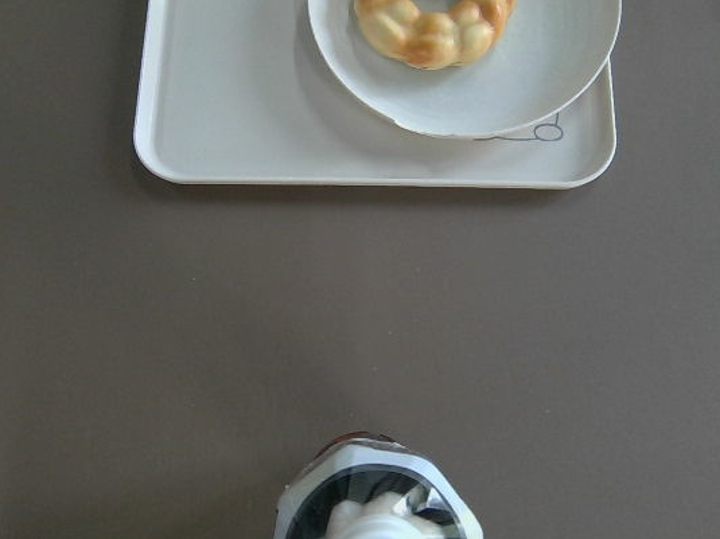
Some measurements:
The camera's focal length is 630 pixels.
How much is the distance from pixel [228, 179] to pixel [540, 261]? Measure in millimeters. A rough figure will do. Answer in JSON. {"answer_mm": 203}
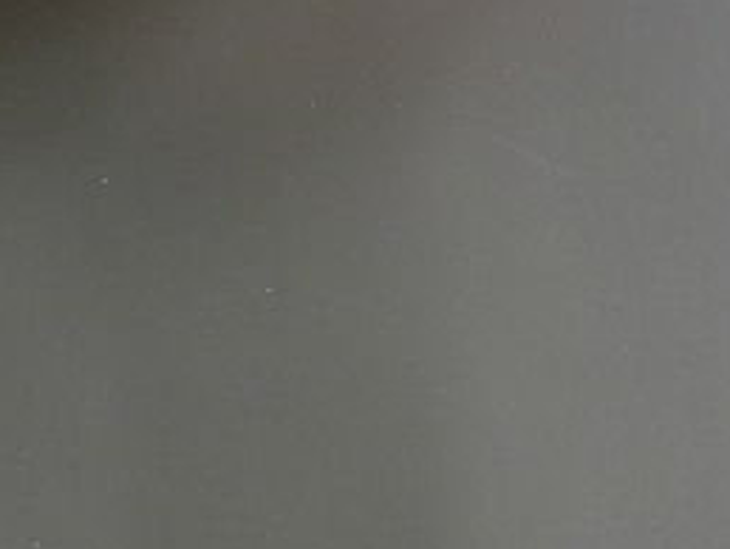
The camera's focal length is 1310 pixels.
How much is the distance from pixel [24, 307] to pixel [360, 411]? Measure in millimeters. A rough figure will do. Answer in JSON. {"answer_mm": 106}
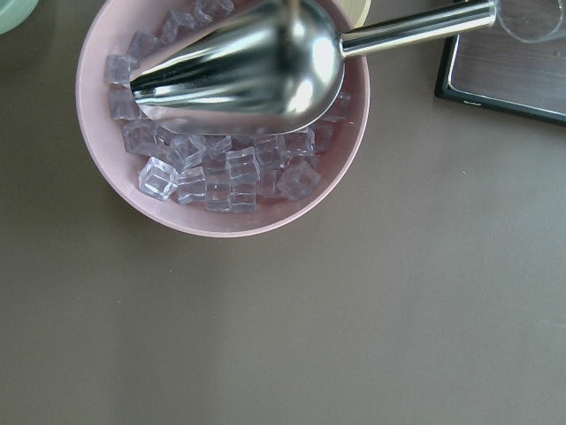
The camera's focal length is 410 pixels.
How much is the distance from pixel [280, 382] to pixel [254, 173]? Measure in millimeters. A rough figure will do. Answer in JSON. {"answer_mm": 203}
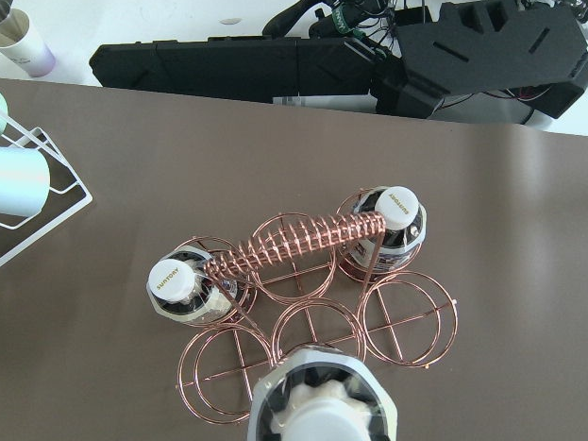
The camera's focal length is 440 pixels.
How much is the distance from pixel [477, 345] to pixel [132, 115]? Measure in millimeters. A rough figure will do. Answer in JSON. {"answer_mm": 524}
